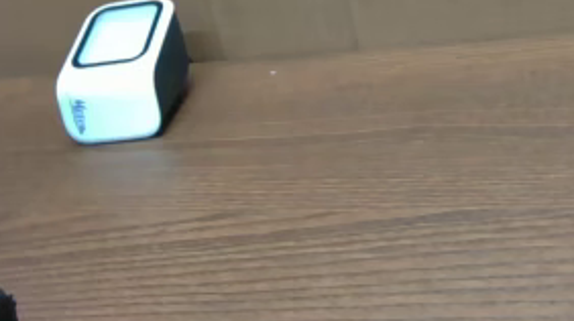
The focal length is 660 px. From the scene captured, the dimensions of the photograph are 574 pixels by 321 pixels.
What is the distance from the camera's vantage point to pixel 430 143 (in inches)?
18.76

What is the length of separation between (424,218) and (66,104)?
331 millimetres

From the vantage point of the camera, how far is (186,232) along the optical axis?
0.454 m

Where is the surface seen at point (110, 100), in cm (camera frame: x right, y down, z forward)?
(-14.5, -5.1, 56.6)

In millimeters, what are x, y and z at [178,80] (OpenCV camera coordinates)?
(-100, -76, 627)

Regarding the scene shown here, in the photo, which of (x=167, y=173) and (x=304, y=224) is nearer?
(x=304, y=224)

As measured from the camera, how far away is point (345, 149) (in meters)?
0.498

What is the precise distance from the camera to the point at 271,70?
2.145 ft

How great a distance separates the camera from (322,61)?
641 millimetres

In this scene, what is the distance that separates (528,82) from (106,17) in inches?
15.14

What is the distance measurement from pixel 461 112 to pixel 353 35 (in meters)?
0.180

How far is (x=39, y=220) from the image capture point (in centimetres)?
51.0

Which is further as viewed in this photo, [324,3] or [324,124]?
[324,3]

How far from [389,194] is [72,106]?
0.292 m

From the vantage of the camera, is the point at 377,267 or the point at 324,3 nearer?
the point at 377,267

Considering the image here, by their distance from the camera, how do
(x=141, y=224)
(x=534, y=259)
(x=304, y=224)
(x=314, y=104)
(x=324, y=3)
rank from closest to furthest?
(x=534, y=259), (x=304, y=224), (x=141, y=224), (x=314, y=104), (x=324, y=3)

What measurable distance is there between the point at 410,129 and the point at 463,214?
0.113 m

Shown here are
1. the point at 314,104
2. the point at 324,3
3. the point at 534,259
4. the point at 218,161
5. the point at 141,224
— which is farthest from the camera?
the point at 324,3

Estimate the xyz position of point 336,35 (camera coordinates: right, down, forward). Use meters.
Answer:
(0.051, -0.125, 0.650)

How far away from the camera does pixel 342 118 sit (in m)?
0.535

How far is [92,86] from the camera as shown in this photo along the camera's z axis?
565 millimetres

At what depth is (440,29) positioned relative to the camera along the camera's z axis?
61.3cm

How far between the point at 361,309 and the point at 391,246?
5.0 cm
